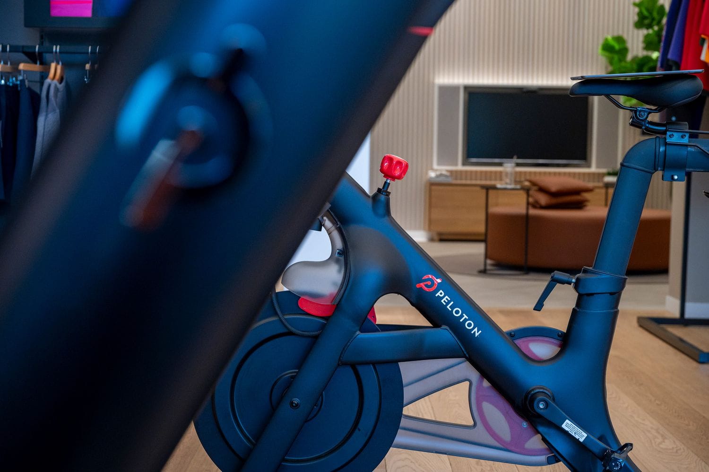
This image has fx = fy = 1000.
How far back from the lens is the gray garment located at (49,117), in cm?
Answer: 456.9 cm.
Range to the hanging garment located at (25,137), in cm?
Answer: 480.3 cm.
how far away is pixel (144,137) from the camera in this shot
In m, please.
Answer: 1.597 m.
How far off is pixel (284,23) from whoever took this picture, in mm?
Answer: 1598 mm.
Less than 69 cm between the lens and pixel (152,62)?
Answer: No.
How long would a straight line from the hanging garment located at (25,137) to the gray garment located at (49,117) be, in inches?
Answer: 12.2 in.
